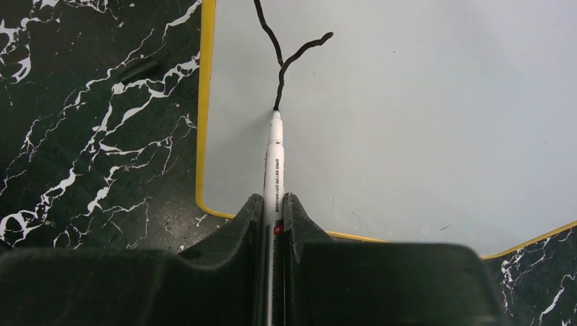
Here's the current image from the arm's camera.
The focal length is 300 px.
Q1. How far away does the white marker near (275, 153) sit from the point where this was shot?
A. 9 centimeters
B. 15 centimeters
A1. B

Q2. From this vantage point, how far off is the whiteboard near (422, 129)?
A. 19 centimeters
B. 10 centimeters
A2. A

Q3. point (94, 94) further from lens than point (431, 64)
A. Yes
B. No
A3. A

